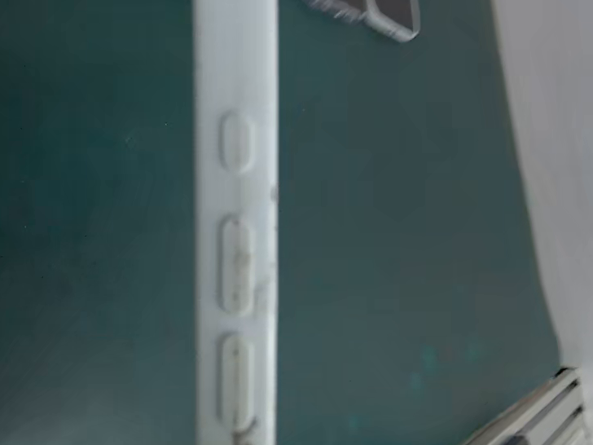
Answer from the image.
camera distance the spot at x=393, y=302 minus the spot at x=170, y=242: 14.7 centimetres
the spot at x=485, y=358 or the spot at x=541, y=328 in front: The spot at x=485, y=358
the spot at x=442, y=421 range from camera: 43.4 centimetres
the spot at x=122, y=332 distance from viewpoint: 23.2 centimetres
